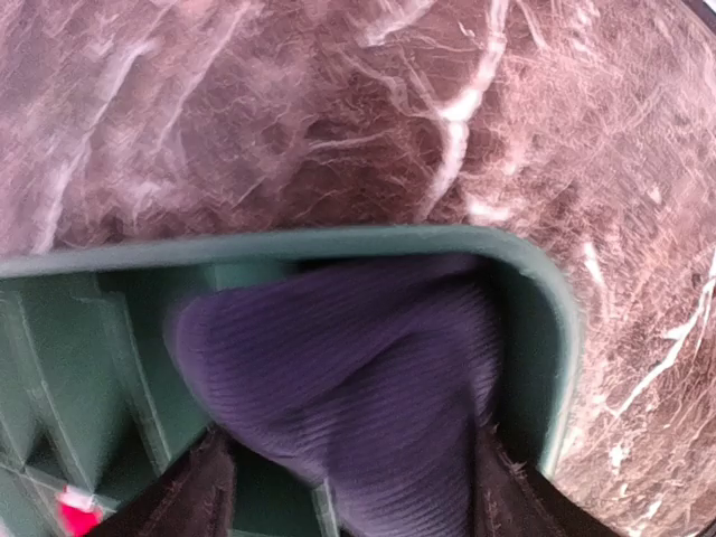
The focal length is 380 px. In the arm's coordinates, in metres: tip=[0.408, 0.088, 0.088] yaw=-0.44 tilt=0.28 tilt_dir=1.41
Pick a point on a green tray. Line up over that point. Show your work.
Green tray: pixel (556, 336)
Going straight down, the gripper lands at: (349, 462)
Offset right in the image: about 0.047 m
Offset up in the image: about 0.040 m
Image right, in the arm's axes = (cos(yaw), sin(yaw)) = (cos(-0.44), sin(-0.44)) = (0.905, -0.426)
Image up, in the arm's axes = (-sin(yaw), cos(yaw)) = (0.426, 0.905)
Move = offset right * image right + offset up * image up = 0.047 * (0.905, -0.426) + 0.040 * (0.426, 0.905) = (0.060, 0.016) m
New position = tip + move = (0.408, 0.088) + (0.060, 0.016) = (0.468, 0.104) m
Distance to move = sqrt(0.060^2 + 0.016^2) = 0.062 m
Lined up already (within 0.02 m)? 0.062 >= 0.02, so no
